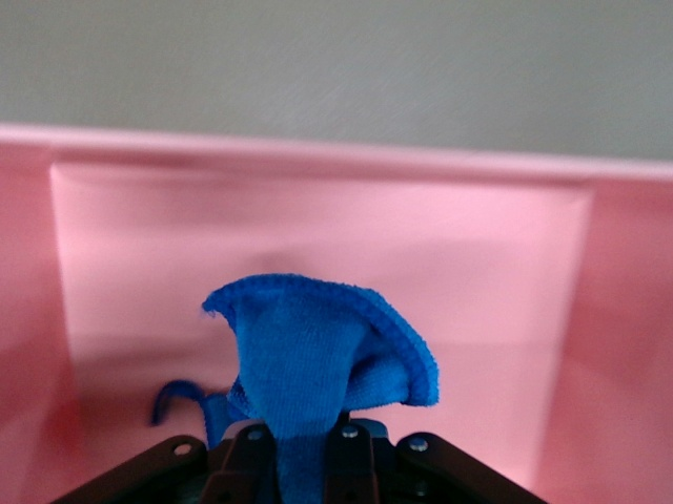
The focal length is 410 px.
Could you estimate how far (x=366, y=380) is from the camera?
140 mm

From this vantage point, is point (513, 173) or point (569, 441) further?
point (569, 441)

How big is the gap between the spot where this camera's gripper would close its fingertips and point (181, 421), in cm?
13.0

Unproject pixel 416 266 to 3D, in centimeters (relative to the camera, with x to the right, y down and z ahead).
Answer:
(4.5, 0.7, 23.7)

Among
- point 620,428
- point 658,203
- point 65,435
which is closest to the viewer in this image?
point 658,203

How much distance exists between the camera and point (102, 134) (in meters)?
0.206

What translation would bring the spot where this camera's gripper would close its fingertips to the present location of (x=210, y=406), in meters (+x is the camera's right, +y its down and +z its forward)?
(-0.066, 0.032, 0.079)

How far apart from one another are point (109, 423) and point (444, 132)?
26.1cm

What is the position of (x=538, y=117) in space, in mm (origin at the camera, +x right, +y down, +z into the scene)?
(108, -74, 219)

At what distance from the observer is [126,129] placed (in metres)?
0.206

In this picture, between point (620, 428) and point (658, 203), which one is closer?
point (658, 203)

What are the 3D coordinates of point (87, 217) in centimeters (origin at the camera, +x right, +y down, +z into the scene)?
(-13.5, -1.9, 21.6)

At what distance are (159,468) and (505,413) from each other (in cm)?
23.3

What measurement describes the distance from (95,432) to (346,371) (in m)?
0.205

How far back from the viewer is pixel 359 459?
0.338 ft

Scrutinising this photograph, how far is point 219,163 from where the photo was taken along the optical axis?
0.211 meters

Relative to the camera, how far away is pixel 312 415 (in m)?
0.120

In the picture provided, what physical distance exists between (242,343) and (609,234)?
0.671ft

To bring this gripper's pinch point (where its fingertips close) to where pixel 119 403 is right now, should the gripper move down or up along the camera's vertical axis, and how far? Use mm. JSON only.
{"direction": "down", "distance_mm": 31}

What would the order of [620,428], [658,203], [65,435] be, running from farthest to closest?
[65,435] > [620,428] > [658,203]

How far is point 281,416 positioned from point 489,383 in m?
0.180

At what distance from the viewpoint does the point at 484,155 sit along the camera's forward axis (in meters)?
0.222

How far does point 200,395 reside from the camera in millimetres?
246

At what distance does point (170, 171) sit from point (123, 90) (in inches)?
1.74

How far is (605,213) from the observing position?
8.83 inches

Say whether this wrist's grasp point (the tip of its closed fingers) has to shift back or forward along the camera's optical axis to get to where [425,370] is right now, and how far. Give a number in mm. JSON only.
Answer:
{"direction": "back", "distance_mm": 20}
